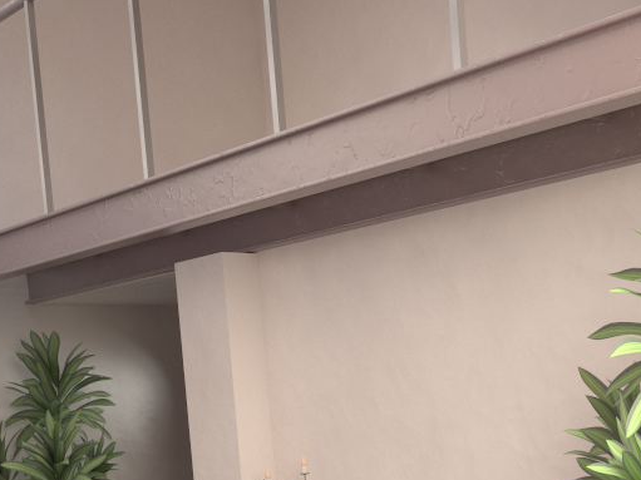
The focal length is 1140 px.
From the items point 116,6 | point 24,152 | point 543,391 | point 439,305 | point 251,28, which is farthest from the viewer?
point 251,28

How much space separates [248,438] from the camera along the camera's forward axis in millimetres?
5190

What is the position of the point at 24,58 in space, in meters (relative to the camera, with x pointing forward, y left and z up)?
(7.44, 1.72, 1.02)

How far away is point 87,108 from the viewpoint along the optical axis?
25.1 ft

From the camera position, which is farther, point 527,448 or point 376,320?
point 376,320

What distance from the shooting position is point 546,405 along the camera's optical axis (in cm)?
397

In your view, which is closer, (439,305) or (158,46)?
(439,305)

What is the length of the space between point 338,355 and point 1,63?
3.43m

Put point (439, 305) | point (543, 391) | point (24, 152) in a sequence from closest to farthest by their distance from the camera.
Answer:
point (543, 391) < point (439, 305) < point (24, 152)

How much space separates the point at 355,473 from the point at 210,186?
1.34m

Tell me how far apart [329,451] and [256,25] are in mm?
4347

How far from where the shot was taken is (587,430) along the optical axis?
3.15 metres

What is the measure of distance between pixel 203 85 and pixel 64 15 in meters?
0.99

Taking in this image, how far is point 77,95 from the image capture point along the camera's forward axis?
761 centimetres

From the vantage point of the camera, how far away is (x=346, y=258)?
487 cm

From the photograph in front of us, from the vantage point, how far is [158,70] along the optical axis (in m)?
8.01

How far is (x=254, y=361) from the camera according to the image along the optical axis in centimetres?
527

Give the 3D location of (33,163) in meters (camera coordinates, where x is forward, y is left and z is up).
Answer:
(7.35, 1.69, 0.41)

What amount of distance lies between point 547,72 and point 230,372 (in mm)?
2540

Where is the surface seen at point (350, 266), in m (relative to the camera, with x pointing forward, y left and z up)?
(4.85, -0.13, -0.11)

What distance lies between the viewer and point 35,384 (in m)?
6.92

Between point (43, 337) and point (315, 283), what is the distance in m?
2.45

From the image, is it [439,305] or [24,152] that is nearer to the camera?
[439,305]
